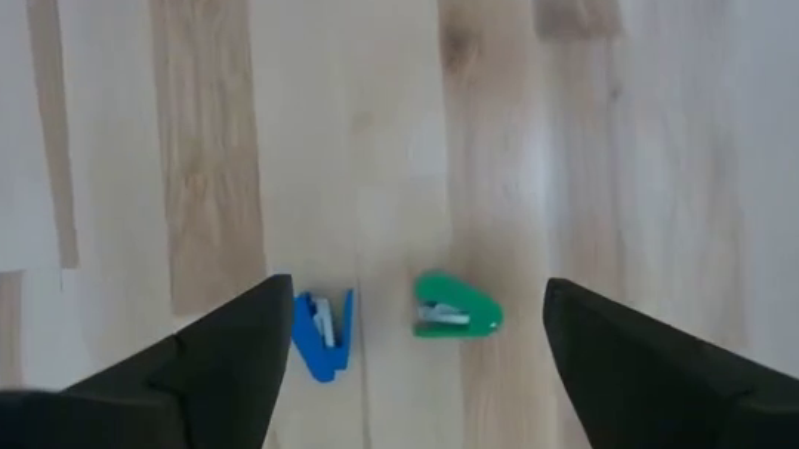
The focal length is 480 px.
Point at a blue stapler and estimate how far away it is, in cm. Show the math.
Pixel: (323, 344)
Edge pixels: (319, 381), (323, 298)
Size in pixels = √((323 − 319)² + (381 − 298)²) = 83 px
Real size ≈ 3.5 cm
Depth = focal length × real size / size in pixels = 480 × 3.5 / 83 = 20.2 cm
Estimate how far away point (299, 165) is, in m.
0.222
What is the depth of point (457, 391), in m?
0.223
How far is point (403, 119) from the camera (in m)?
0.220
